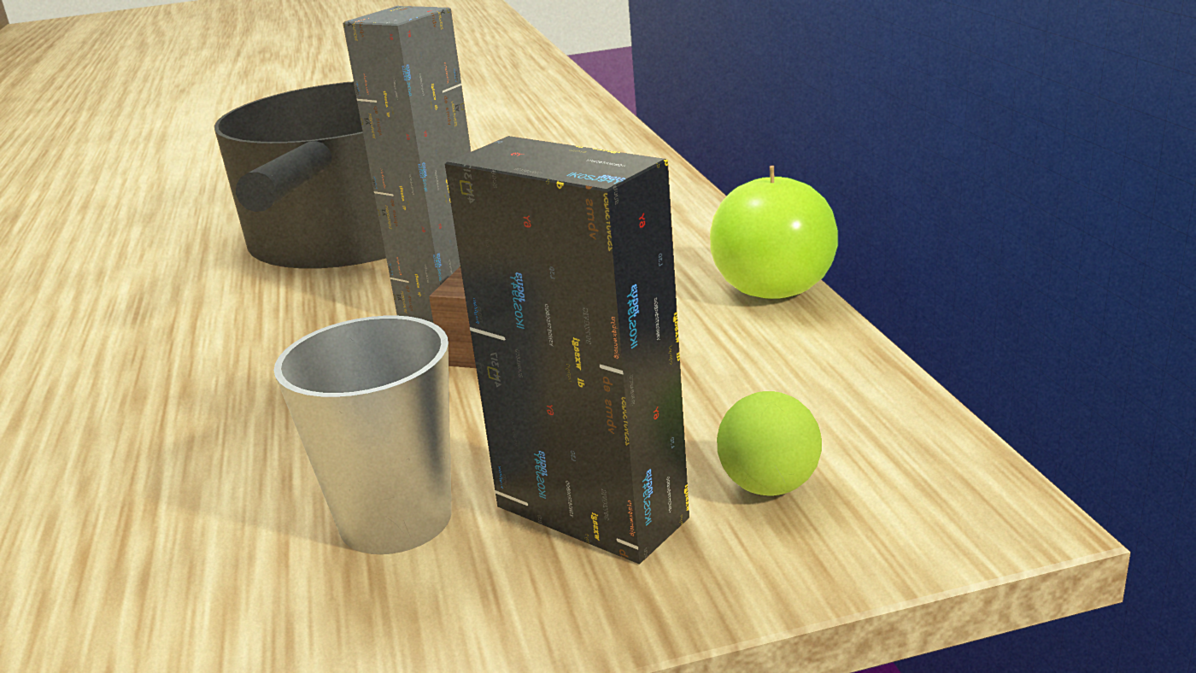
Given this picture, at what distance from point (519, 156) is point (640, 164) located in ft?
0.17

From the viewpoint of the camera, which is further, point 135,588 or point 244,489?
point 244,489

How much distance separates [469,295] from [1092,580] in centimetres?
28.3

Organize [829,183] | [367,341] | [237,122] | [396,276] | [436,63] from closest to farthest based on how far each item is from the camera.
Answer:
[367,341], [436,63], [396,276], [237,122], [829,183]

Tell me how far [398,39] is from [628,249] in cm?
26.6

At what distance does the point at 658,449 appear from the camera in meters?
0.47

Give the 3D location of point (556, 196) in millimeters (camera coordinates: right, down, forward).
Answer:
(-15, -52, 415)

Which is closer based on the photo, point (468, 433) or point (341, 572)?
point (341, 572)

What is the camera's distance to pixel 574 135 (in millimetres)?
1054

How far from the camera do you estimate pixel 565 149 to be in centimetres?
44.6

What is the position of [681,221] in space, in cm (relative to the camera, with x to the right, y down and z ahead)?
(6.2, -8.6, 82.9)

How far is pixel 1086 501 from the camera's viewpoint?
1.03m

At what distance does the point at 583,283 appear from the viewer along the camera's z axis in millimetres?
424

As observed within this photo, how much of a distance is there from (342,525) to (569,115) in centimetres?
69.8

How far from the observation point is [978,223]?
1.12m

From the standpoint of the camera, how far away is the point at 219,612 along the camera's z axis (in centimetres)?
46.9

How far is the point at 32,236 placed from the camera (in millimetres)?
928
